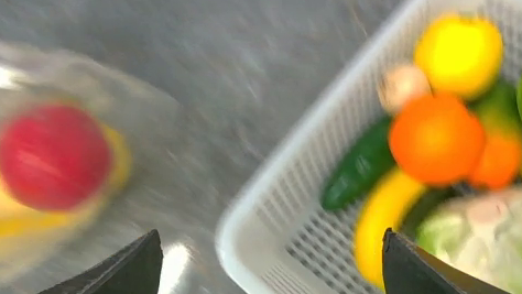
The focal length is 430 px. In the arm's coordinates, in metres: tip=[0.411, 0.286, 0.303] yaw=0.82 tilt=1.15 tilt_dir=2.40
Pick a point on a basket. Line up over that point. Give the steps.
Basket: pixel (258, 272)
Where the gripper would land: (281, 282)
Offset right in the picture ≈ -0.017 m
Offset up in the picture ≈ 0.007 m
Picture right, in the arm's axes = (cos(yaw), sin(yaw)) = (cos(0.82), sin(0.82)) = (0.682, 0.731)
Picture up, in the arm's axes = (-sin(yaw), cos(yaw)) = (-0.731, 0.682)
Move = offset right × picture right + offset up × picture up = -0.017 × (0.682, 0.731) + 0.007 × (-0.731, 0.682) = (-0.017, -0.008) m
New position = tip + move = (0.411, 0.286) + (-0.017, -0.008) = (0.394, 0.278) m
Distance to move = √((-0.017)² + (-0.008)²) = 0.019 m
Lined up before the move (within 0.02 m)? 0.019 < 0.02, so yes
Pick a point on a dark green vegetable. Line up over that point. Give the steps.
Dark green vegetable: pixel (361, 167)
Where the gripper would land: (281, 282)
Offset right in the picture ≈ 0.077 m
Offset up in the picture ≈ 0.106 m
Picture right, in the arm's axes = (cos(yaw), sin(yaw)) = (cos(0.82), sin(0.82)) = (0.682, 0.731)
Picture up, in the arm's axes = (-sin(yaw), cos(yaw)) = (-0.731, 0.682)
Move = offset right × picture right + offset up × picture up = 0.077 × (0.682, 0.731) + 0.106 × (-0.731, 0.682) = (-0.025, 0.129) m
New position = tip + move = (0.411, 0.286) + (-0.025, 0.129) = (0.386, 0.415) m
Distance to move = √((-0.025)² + 0.129²) = 0.131 m
Lined up before the move (within 0.02 m)? 0.131 ≥ 0.02, so no
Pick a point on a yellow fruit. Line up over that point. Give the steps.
Yellow fruit: pixel (457, 52)
Where the gripper would land: (281, 282)
Offset right in the picture ≈ 0.156 m
Offset up in the picture ≈ 0.192 m
Picture right, in the arm's axes = (cos(yaw), sin(yaw)) = (cos(0.82), sin(0.82)) = (0.682, 0.731)
Picture up, in the arm's axes = (-sin(yaw), cos(yaw)) = (-0.731, 0.682)
Move = offset right × picture right + offset up × picture up = 0.156 × (0.682, 0.731) + 0.192 × (-0.731, 0.682) = (-0.034, 0.245) m
New position = tip + move = (0.411, 0.286) + (-0.034, 0.245) = (0.377, 0.531) m
Distance to move = √((-0.034)² + 0.245²) = 0.247 m
Lined up before the move (within 0.02 m)? 0.247 ≥ 0.02, so no
